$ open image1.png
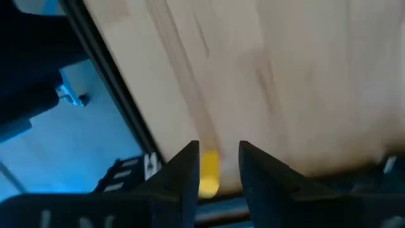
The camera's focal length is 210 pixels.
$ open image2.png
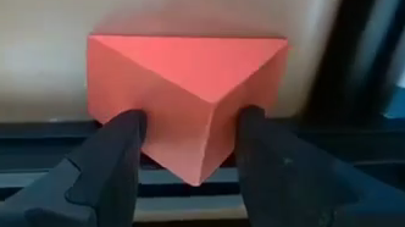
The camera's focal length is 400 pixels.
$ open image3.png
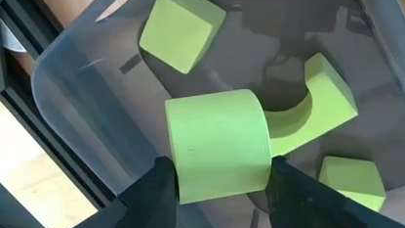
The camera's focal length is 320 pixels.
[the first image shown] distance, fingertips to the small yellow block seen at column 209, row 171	17.8 centimetres
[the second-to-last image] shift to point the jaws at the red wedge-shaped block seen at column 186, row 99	0.0 centimetres right and 1.2 centimetres up
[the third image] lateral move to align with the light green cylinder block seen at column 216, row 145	0.2 centimetres left
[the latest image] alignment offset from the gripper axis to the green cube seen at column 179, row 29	1.5 centimetres left and 4.4 centimetres up
